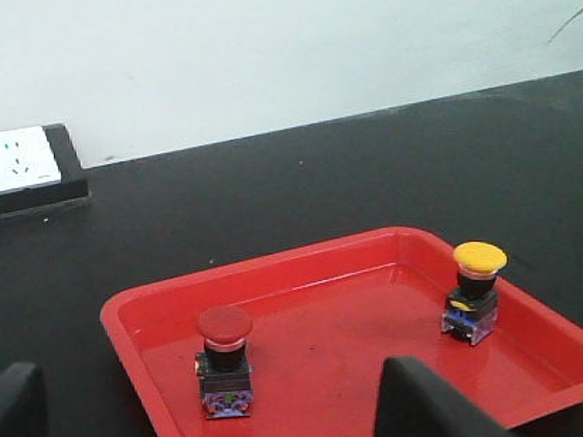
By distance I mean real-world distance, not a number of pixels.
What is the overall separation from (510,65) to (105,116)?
0.721 metres

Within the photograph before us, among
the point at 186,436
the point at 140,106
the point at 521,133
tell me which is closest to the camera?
the point at 186,436

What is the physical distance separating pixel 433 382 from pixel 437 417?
13 millimetres

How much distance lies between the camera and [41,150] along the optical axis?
0.831 metres

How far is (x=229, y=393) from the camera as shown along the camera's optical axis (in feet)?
1.596

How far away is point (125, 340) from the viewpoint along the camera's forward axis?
52.7 cm

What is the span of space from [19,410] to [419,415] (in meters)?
0.057

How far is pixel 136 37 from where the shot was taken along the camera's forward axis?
88.8 centimetres

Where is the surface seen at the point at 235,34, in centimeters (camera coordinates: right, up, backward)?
(-7.7, 25.2, -96.1)

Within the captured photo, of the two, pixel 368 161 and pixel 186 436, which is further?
pixel 368 161

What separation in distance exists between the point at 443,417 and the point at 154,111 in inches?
34.91

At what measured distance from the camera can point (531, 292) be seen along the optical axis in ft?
2.197

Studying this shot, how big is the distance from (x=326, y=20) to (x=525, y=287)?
0.524 meters

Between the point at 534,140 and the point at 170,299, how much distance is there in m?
0.632

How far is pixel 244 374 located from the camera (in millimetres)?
484

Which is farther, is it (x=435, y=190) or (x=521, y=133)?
(x=521, y=133)

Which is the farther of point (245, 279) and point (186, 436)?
point (245, 279)

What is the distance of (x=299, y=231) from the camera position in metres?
0.768

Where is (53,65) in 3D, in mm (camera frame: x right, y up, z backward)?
(-294, 190, -846)

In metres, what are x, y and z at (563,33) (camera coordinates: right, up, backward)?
(0.470, 0.323, -1.294)

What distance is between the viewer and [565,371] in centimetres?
55.4

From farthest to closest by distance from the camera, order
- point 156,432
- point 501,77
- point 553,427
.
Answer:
point 501,77, point 553,427, point 156,432

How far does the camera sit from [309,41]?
3.371ft
